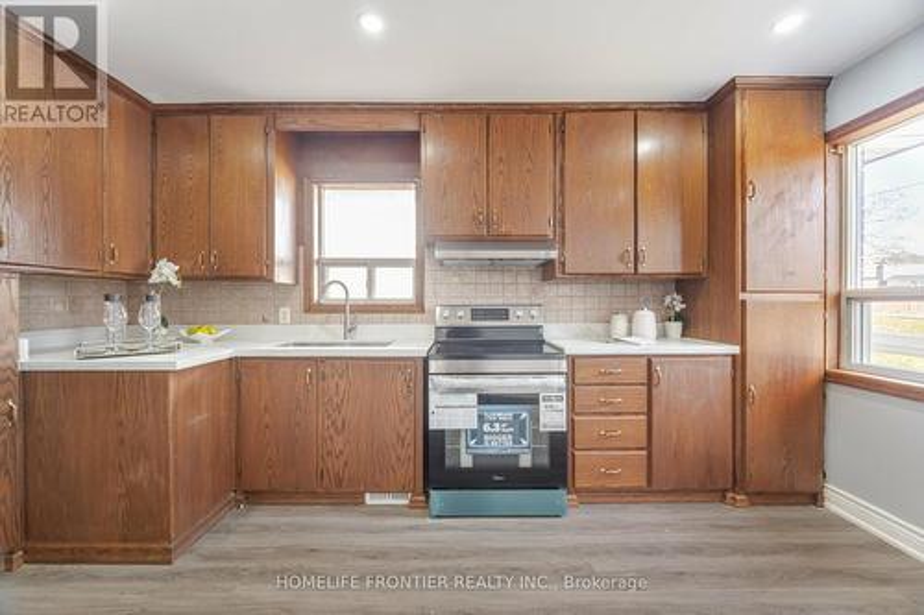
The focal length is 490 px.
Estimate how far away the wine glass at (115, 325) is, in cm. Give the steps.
Edge pixels: (115, 294), (115, 351)
Real span ≈ 28.7 cm
Span in pixels = 351 - 294 = 57 px
Depth = focal length · real span / span in pixels = 490 · 28.7 / 57 = 246.7 cm
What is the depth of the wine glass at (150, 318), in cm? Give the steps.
Edge pixels: (149, 292), (151, 346)
Real span ≈ 28.3 cm
Span in pixels = √((151 - 149)² + (346 - 292)²) = 54 px
Depth = focal length · real span / span in pixels = 490 · 28.3 / 54 = 256.8 cm
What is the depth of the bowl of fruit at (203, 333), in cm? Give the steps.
Edge pixels: (180, 332), (230, 332)
Real span ≈ 31.0 cm
Span in pixels = 230 - 180 = 50 px
Depth = focal length · real span / span in pixels = 490 · 31.0 / 50 = 303.8 cm
